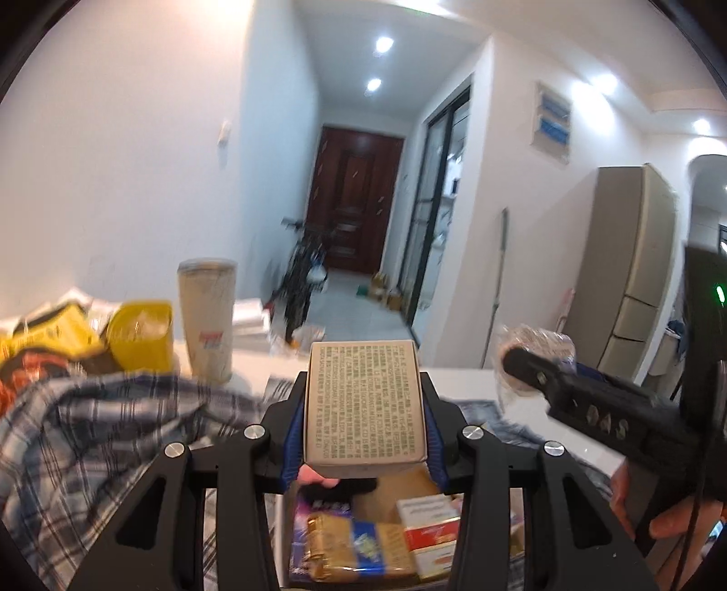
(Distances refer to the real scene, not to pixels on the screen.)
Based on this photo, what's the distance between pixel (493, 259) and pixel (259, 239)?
approx. 157.0 cm
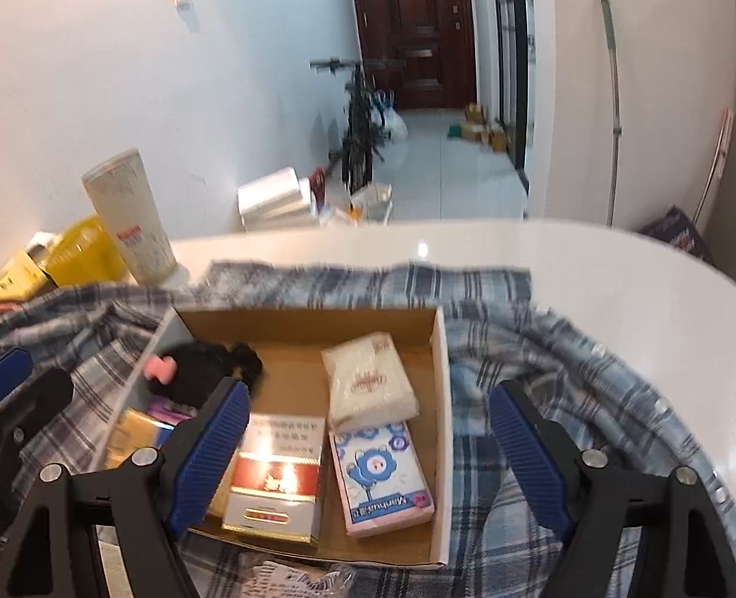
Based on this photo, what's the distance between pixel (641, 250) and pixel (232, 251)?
approx. 53.6 cm
